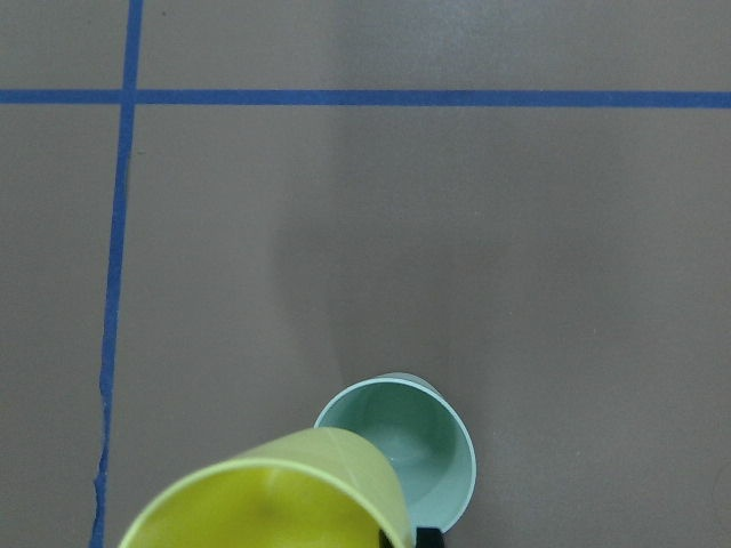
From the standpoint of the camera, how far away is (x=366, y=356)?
0.325 metres

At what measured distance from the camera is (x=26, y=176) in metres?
0.355

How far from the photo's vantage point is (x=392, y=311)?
324mm

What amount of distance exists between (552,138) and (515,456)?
7.54 inches

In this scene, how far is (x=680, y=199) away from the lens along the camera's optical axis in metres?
0.308

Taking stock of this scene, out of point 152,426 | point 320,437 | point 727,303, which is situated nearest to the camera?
point 320,437

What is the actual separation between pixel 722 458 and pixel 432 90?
10.84 inches

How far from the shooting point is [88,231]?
0.348 meters

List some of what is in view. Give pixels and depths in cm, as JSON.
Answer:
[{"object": "green cup", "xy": [408, 448], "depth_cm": 30.7}, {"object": "yellow cup", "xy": [273, 501], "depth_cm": 17.7}]

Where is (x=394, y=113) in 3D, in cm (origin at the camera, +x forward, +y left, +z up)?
(32.8, -1.8, 9.9)

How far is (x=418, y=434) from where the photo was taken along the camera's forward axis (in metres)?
0.307

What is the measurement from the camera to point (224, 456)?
0.333 metres

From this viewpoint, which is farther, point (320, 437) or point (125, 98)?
point (125, 98)

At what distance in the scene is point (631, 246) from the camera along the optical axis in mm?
311

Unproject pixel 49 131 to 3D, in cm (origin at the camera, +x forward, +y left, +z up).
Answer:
(35.4, 21.3, 9.5)

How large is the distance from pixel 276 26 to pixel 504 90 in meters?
0.150

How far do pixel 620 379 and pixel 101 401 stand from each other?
325 millimetres

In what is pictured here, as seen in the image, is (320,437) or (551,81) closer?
(320,437)
